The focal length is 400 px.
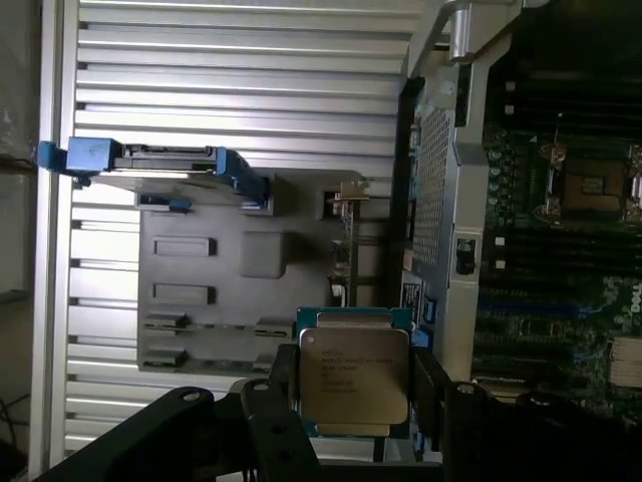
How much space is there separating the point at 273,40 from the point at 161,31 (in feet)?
0.373

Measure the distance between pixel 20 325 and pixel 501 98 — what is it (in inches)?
59.52

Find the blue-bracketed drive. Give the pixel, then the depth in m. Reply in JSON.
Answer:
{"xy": [150, 160], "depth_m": 0.236}

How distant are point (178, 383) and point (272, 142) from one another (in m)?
0.259

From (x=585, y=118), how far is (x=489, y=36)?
20.5 centimetres

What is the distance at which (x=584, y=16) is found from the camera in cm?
25.1

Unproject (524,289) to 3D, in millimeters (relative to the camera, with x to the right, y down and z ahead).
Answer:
(190, 41, 365)

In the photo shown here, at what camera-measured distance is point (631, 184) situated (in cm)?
35.5

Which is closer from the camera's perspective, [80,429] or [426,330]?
[426,330]

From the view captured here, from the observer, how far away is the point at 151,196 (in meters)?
0.354

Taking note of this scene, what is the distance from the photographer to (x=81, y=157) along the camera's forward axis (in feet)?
0.762

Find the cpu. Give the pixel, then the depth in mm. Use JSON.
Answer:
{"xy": [353, 378], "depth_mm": 139}

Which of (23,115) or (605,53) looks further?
(23,115)

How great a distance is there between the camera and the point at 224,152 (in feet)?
0.732

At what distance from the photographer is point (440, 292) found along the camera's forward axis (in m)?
0.228

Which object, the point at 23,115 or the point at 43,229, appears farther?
the point at 23,115

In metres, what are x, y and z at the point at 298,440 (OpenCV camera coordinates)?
(-0.004, 0.039, 0.078)

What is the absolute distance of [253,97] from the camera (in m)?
0.387

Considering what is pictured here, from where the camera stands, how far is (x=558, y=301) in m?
0.364
